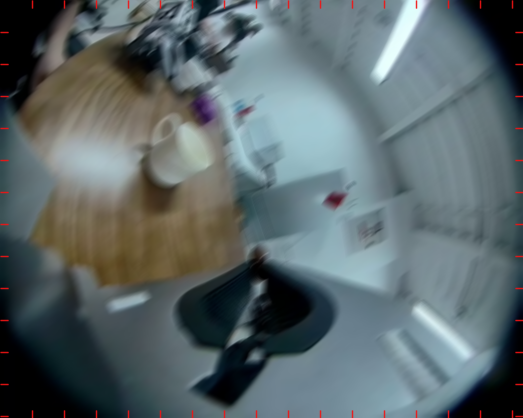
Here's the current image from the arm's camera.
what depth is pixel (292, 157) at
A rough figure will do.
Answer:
Seen from the camera, pixel (292, 157) lies at a depth of 1.5 metres.
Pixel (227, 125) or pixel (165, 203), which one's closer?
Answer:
Of pixel (165, 203) and pixel (227, 125), the one in front from the camera's view is pixel (165, 203).
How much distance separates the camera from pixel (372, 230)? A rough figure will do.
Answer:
From the lens, pixel (372, 230) is about 1.2 metres away.
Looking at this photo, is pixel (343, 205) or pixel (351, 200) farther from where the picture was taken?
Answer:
Of pixel (343, 205) and pixel (351, 200), the one farther from the camera is pixel (351, 200).
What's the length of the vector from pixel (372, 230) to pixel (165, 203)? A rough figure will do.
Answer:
The real-world distance between pixel (372, 230) and pixel (165, 203) is approximately 2.0 metres.
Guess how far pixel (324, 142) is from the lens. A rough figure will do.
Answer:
In camera coordinates, pixel (324, 142) has a depth of 1.5 metres.
